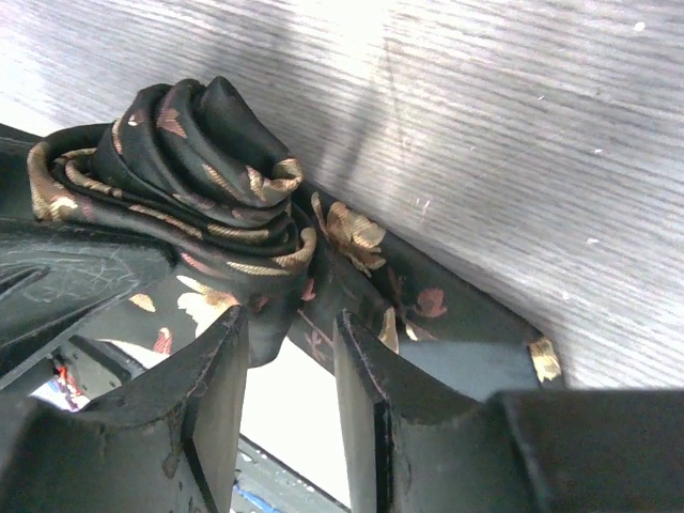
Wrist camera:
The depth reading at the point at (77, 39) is 173 mm.
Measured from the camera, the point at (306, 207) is 152 mm away.
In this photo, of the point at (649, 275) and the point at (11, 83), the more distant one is the point at (11, 83).
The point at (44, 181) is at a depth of 124 mm.
